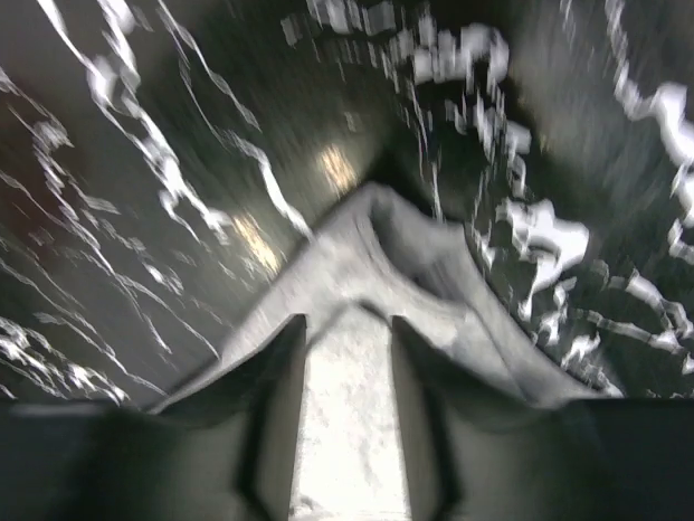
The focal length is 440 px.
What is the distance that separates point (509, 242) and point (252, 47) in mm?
125

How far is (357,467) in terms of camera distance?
270 mm

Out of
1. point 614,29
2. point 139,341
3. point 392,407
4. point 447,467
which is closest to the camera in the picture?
point 447,467

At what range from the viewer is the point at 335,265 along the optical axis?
0.20 meters

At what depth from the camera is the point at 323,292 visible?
0.20m

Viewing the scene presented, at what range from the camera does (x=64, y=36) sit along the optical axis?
0.572ft

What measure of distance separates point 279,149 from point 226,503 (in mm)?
143

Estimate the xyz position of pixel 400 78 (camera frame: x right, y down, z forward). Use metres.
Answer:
(0.019, -0.064, 0.155)

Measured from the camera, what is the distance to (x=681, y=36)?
131mm

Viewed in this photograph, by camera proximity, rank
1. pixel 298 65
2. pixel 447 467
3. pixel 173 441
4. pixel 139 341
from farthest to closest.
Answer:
pixel 139 341 → pixel 298 65 → pixel 447 467 → pixel 173 441

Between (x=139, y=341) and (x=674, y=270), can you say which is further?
(x=139, y=341)

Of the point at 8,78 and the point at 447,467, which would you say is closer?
the point at 447,467

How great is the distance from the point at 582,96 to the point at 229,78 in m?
0.13

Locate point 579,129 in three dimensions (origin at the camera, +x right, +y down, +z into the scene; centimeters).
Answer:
(8.1, -4.6, 15.1)

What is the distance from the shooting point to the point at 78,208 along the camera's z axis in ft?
0.73

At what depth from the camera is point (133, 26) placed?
6.54 inches

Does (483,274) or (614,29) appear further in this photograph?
(483,274)

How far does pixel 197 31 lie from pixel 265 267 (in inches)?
4.13

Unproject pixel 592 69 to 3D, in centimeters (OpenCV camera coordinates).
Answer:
(8.0, -6.2, 14.1)

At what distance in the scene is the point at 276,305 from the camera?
221 mm

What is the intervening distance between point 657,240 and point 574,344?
6.1 cm

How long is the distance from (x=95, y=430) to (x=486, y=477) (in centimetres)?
4.4

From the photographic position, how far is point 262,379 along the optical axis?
91mm
